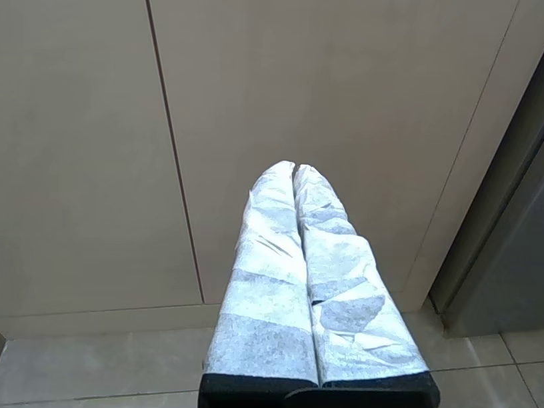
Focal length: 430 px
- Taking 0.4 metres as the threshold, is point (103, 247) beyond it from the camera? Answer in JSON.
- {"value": true}
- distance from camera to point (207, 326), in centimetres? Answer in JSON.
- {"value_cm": 109.3}
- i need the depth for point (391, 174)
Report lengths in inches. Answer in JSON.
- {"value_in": 30.3}
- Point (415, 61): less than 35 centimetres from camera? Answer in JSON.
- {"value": false}
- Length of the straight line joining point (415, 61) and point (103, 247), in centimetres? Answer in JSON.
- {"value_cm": 63.4}
